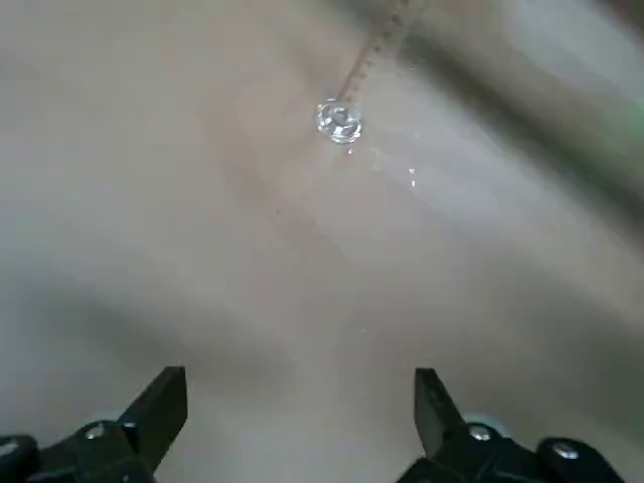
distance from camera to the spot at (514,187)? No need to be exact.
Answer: It's 53 cm away.
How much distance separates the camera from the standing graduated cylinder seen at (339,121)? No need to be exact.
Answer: I'd estimate 46 cm.
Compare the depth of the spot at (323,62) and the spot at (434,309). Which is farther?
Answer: The spot at (323,62) sits farther back.
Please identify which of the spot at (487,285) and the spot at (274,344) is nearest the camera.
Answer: The spot at (274,344) is closer.
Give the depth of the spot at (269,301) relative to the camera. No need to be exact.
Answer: About 35 cm from the camera.
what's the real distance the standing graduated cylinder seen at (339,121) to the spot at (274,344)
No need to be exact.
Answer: About 27 cm apart.
